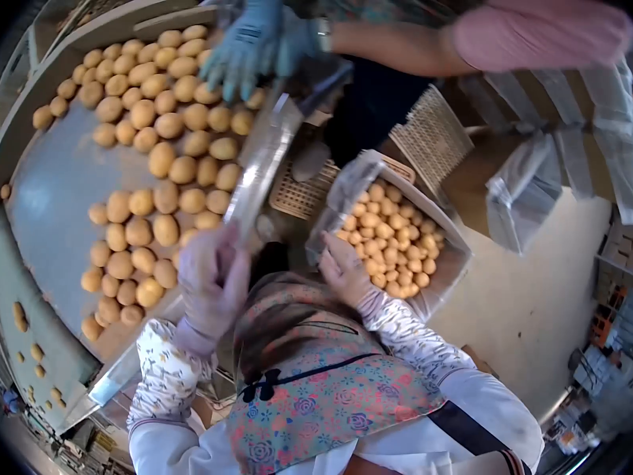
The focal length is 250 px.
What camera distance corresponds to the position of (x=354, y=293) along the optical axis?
0.431m

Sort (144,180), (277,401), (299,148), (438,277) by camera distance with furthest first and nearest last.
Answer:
(299,148) > (438,277) > (144,180) > (277,401)

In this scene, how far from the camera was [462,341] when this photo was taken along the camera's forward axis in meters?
1.807

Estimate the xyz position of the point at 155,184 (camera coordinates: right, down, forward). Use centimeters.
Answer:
(-25.1, -8.2, 31.4)

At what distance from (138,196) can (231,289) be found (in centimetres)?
21.7

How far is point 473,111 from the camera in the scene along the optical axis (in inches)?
38.34

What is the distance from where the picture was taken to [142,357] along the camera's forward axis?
264 mm

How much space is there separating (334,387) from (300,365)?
66 millimetres

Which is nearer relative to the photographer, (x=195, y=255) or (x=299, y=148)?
(x=195, y=255)

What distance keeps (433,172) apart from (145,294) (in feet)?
3.683

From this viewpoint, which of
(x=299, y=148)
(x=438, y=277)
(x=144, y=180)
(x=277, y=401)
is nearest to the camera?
(x=277, y=401)

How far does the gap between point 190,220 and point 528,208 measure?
1169mm

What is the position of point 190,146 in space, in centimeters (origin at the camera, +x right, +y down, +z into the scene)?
(-19.9, -14.3, 32.9)

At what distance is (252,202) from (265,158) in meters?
0.059

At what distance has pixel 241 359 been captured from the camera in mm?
439

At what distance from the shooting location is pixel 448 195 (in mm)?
1036

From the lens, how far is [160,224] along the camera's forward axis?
0.323m

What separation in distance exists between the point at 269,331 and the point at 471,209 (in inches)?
40.13

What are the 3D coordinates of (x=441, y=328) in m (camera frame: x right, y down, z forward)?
(0.962, 0.705, 1.623)

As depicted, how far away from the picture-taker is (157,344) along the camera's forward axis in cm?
23.5

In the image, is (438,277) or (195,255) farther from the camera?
(438,277)

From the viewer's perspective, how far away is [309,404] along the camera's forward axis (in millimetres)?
209

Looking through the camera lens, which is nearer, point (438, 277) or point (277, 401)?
point (277, 401)
